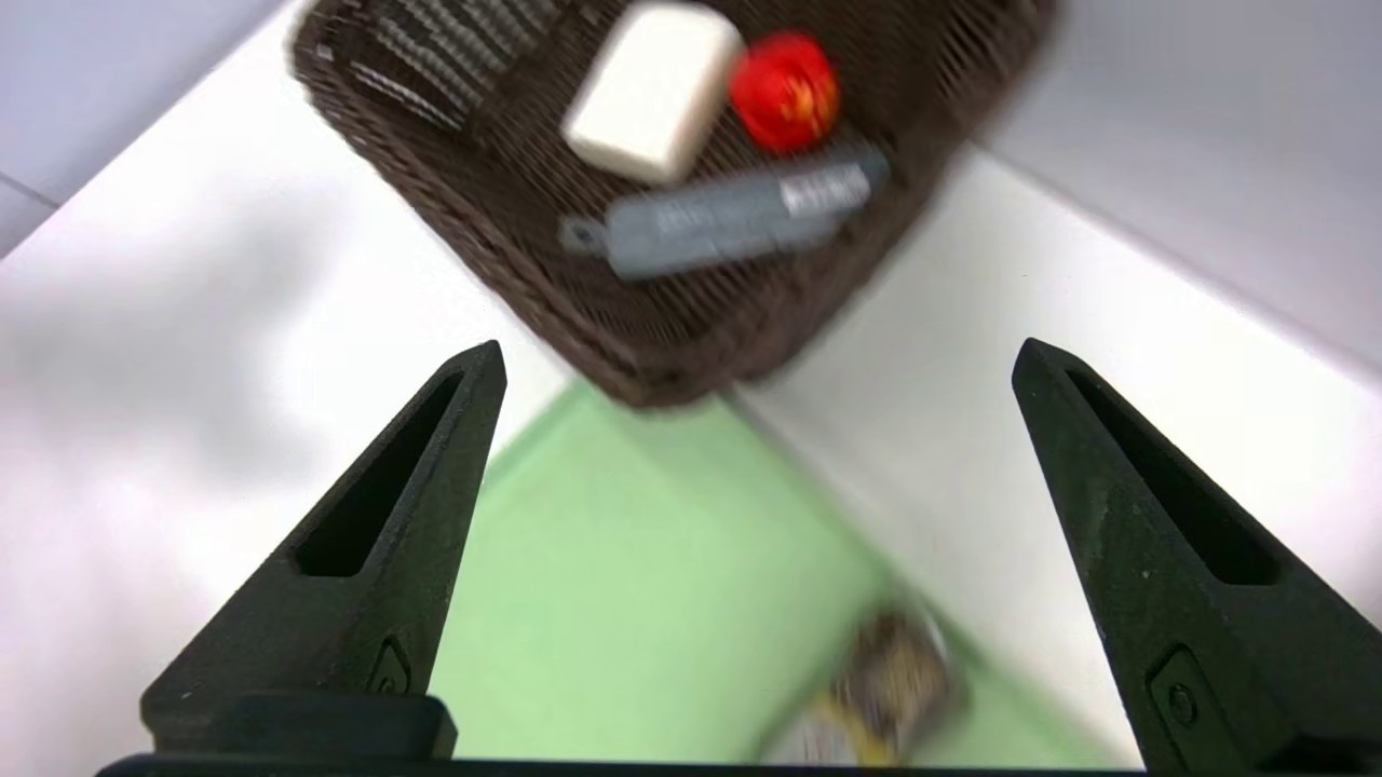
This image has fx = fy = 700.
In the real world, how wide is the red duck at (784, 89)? 0.05 m
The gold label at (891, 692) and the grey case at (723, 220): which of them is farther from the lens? the grey case
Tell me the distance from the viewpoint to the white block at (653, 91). 0.33 m
